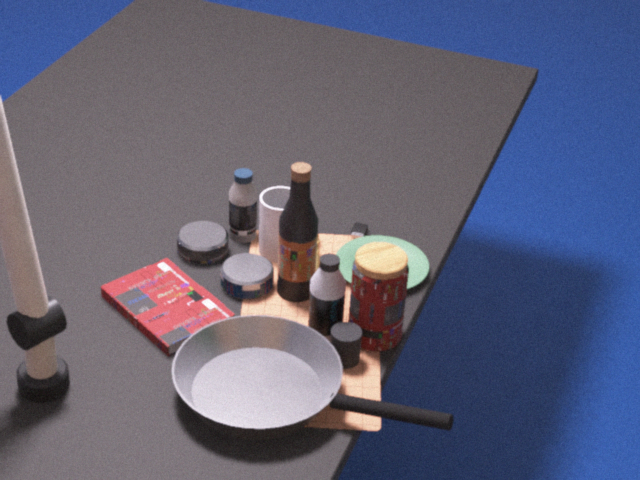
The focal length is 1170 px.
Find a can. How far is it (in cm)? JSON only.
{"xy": [202, 242], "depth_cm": 190.9}
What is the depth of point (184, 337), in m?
1.734
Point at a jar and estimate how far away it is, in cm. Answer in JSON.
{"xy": [379, 294], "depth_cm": 169.0}
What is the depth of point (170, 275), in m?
1.857
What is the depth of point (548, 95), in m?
3.938
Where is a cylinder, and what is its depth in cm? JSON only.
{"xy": [347, 343], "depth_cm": 169.6}
